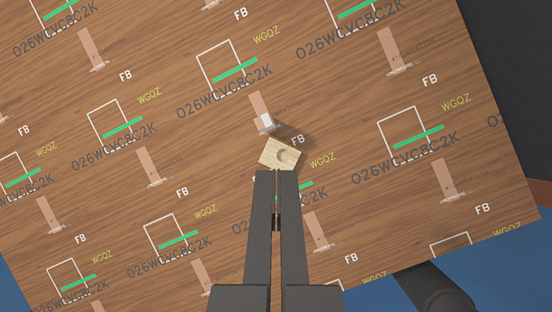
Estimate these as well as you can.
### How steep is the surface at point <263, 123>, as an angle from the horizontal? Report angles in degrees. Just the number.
1

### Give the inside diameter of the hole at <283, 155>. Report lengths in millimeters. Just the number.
25

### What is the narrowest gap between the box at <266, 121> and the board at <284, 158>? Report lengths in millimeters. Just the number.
11

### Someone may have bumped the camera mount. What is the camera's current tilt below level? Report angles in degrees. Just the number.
83

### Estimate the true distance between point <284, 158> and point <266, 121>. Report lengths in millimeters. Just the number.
99

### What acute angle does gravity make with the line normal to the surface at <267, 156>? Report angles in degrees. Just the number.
0

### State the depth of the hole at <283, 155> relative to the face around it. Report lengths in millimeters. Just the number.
8

